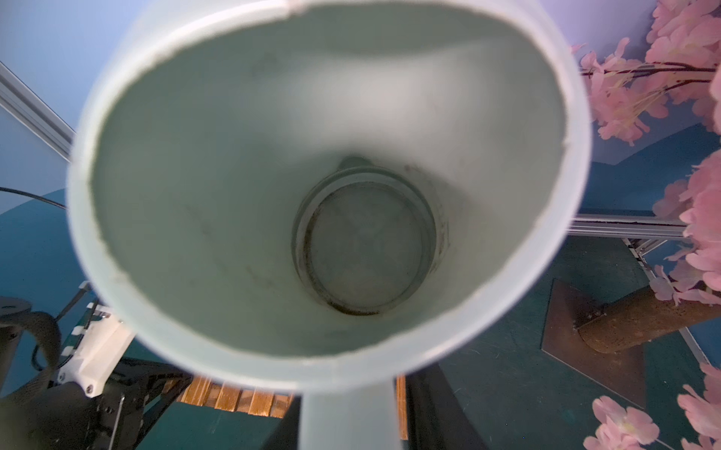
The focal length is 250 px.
[request] From the camera's point of view, is point <592, 339> more than 30 in away?
[reply] no
[request] From the camera's point of view, is point <120, 330> more than 20 in away?
[reply] no
[request] From the camera's point of view, is point <657, 50> more than 7 in away?
[reply] yes
